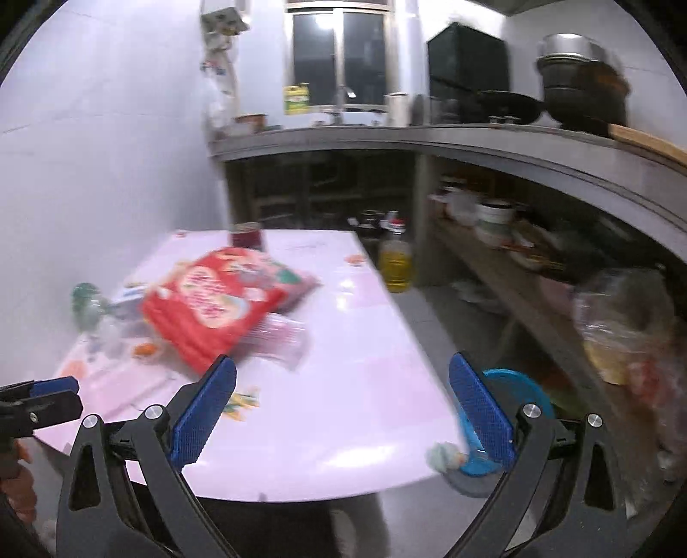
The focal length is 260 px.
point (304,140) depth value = 1119 millimeters
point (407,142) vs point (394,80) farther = point (394,80)
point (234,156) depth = 1124 millimeters
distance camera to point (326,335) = 335 millimeters
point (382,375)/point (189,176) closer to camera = point (382,375)
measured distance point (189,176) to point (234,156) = 316 millimeters
